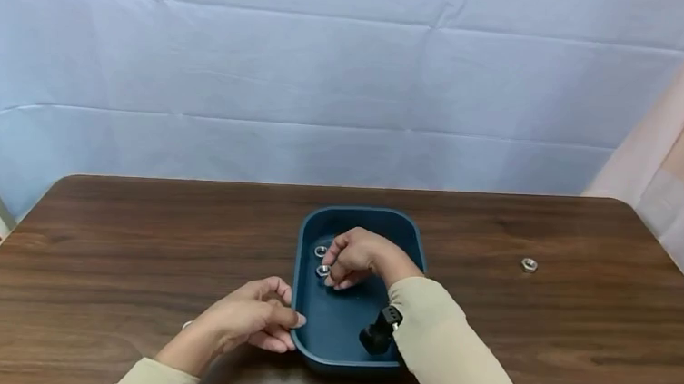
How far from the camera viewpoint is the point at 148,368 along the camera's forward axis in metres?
0.41

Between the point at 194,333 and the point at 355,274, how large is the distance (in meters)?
0.22

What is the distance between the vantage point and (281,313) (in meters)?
0.48

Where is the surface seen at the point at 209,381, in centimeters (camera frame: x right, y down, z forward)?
(-15.1, 23.7, 52.6)

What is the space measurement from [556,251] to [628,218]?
178mm

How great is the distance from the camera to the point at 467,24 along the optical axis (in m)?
0.53

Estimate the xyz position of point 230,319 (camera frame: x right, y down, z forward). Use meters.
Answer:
(-0.111, 0.140, 0.453)

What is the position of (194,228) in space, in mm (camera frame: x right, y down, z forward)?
(-234, 64, 703)

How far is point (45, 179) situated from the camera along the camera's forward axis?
749mm

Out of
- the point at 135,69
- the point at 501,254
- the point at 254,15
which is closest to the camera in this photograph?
the point at 254,15

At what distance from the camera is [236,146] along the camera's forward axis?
71.6 cm

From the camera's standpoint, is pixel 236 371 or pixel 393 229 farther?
pixel 393 229

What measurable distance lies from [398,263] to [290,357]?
0.18 meters

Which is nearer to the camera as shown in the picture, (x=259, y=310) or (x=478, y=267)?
(x=259, y=310)

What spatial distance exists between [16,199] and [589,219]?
38.39 inches

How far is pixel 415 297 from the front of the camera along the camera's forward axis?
1.491 feet

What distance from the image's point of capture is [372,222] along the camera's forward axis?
0.64 meters

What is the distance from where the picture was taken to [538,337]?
0.57 meters

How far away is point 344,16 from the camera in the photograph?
1.719 ft

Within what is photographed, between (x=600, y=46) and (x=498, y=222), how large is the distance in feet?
1.10

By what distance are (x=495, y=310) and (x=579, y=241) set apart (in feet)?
0.75

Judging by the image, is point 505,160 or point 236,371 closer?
point 236,371

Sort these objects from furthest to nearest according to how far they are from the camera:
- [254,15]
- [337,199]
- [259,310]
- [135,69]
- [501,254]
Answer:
[337,199] > [501,254] > [135,69] > [254,15] > [259,310]
